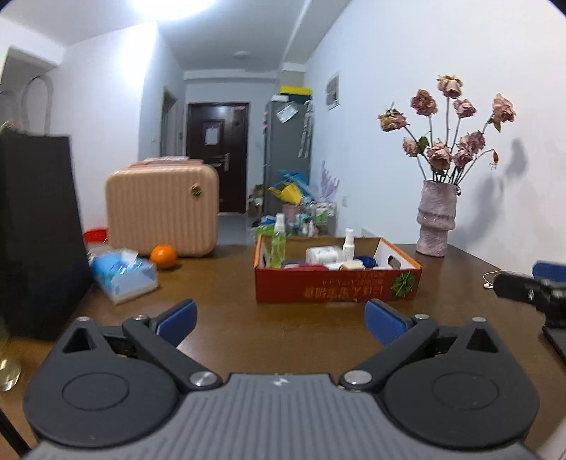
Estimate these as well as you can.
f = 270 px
Q: Of the red cardboard box at x=336, y=287 and the green spray bottle at x=278, y=244, which one is farther from the camera?
A: the green spray bottle
Q: Range to the spot at pixel x=178, y=188? Give it in inches.
A: 23.9 inches
Q: What's the depth to the brown table at x=283, y=340? Give it in inches.
A: 14.6 inches
Q: The small white spray bottle at x=348, y=244 — depth? Give it in inches.
A: 24.9 inches
Q: Identify whichever of the blue tissue pack at x=122, y=276 and the pink ribbed case at x=163, y=209 lies farther from the camera.
A: the pink ribbed case
